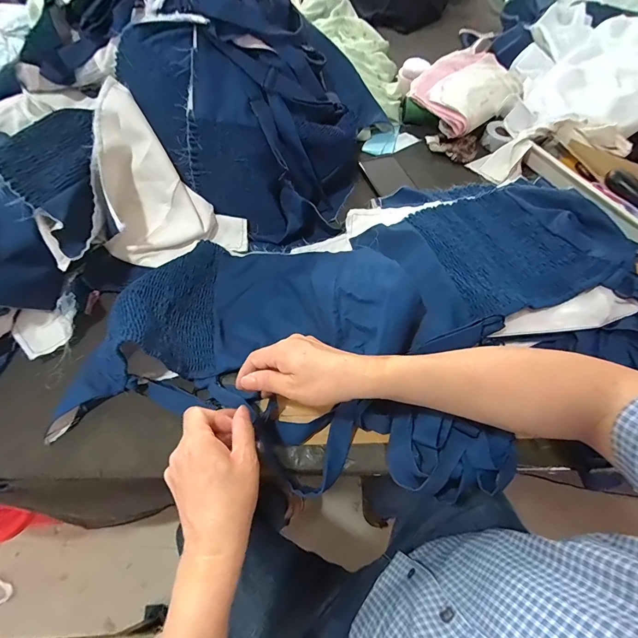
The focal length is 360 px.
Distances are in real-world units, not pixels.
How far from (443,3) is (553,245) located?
0.970 m

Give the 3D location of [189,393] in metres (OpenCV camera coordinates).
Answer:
(-0.155, 0.089, 0.424)

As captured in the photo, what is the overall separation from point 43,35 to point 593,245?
0.796m

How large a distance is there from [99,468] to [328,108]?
58.2cm

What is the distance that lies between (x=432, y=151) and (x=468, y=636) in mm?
733

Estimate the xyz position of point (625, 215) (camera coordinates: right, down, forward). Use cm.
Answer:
(49.4, -16.6, 57.3)

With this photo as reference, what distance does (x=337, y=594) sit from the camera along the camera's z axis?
18.41 inches

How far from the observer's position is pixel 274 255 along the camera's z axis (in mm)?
541

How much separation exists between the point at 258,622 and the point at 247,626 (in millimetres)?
14

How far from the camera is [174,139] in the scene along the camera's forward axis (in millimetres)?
492

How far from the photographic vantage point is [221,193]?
1.744ft

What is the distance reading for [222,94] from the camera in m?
0.484

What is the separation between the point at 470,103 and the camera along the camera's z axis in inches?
27.32

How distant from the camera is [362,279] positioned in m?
0.424

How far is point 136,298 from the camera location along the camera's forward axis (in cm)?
42.3

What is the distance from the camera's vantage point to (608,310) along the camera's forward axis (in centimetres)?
43.5

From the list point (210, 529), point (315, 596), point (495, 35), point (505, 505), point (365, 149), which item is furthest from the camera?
point (495, 35)

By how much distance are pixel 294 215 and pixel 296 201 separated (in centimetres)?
2.0

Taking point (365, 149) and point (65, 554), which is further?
point (65, 554)

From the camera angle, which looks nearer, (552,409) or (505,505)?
(552,409)

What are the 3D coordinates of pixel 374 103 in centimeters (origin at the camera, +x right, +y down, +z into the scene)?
(11.3, -44.3, 73.1)

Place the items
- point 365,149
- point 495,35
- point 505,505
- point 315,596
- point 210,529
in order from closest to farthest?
point 210,529 < point 315,596 < point 505,505 < point 365,149 < point 495,35

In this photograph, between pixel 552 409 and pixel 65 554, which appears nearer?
pixel 552 409
